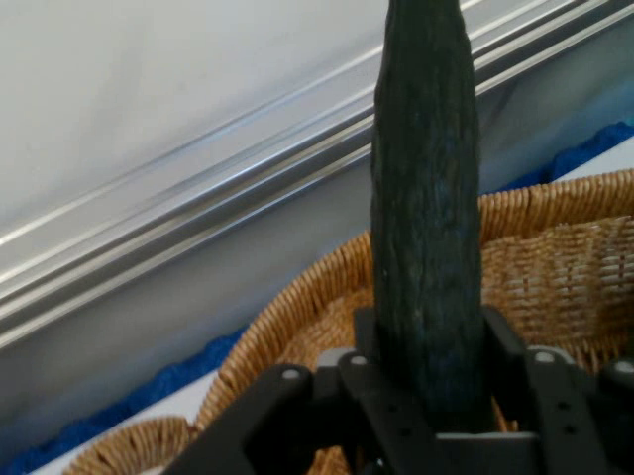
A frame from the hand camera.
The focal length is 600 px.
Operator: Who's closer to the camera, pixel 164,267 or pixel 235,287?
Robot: Pixel 164,267 is in front.
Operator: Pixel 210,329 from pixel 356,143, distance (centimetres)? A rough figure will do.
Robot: That's roughly 22 cm.
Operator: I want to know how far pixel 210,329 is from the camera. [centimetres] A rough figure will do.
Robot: Maybe 54 cm.
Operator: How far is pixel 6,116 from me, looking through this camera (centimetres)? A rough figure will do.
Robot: Depth: 40 cm.
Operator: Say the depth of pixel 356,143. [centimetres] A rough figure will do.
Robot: About 44 cm from the camera.
